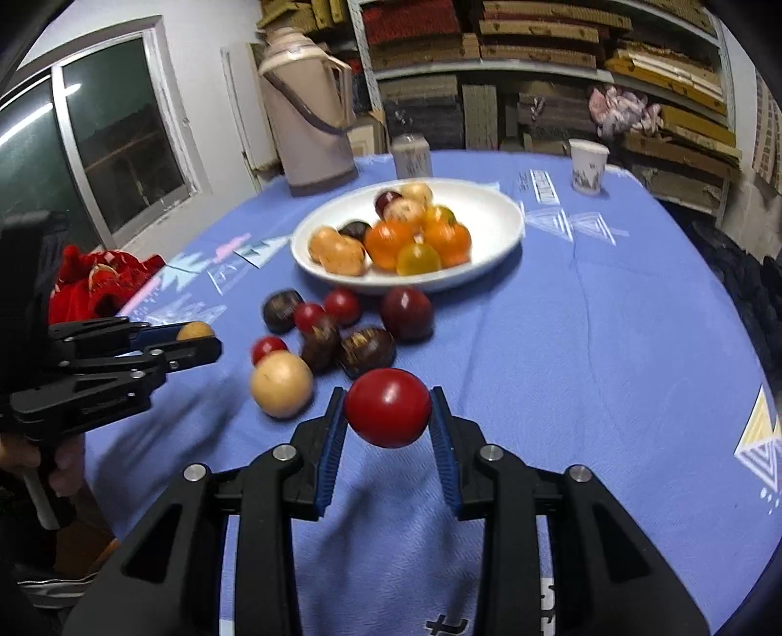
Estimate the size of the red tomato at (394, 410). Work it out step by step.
True span ≈ 3.2 cm
Edge pixels: (353, 383), (424, 431)
Span in the image = √((424 - 353)² + (431 - 383)²) = 86 px
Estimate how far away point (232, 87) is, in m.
1.091
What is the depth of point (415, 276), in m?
0.246
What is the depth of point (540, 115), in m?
0.982
